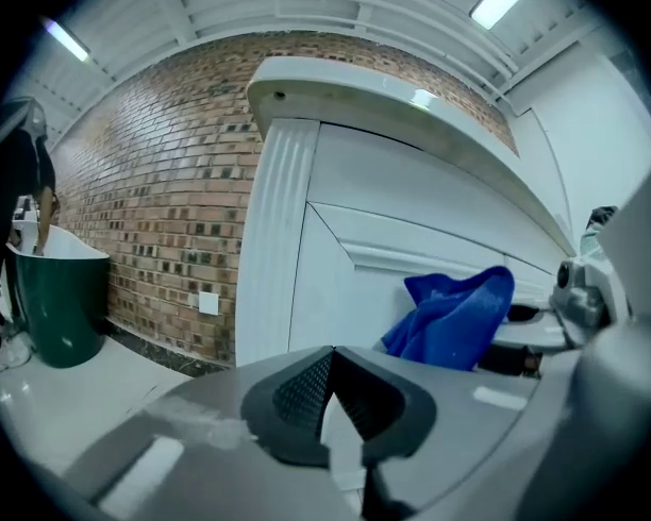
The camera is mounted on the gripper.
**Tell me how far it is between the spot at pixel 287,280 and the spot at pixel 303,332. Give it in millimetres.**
~47 mm

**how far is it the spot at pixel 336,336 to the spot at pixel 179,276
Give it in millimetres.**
~750 mm

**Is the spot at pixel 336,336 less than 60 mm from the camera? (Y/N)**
N

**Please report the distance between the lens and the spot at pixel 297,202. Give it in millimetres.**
~131 mm

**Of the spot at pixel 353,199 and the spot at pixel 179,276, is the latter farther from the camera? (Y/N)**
Y

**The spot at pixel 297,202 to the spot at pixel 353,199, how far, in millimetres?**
~49 mm

